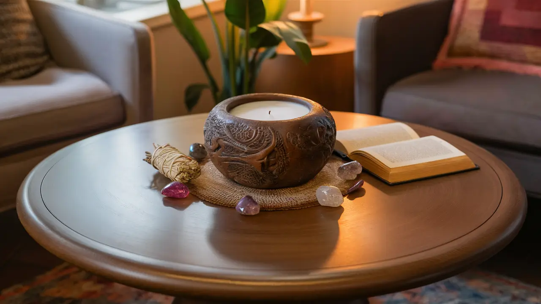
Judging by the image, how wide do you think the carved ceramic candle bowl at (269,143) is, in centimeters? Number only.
19.4
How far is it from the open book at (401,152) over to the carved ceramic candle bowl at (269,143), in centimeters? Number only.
28.0
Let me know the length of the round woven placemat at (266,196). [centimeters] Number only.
25.0
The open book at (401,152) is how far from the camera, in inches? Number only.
52.1
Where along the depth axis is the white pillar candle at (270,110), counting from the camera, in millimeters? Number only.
1238
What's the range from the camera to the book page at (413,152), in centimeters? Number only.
132.7
